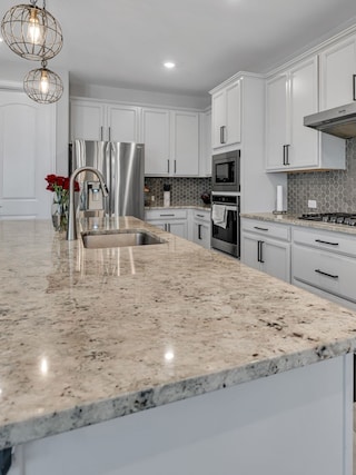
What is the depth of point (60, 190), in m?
2.318
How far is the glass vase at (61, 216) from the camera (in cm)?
228.3
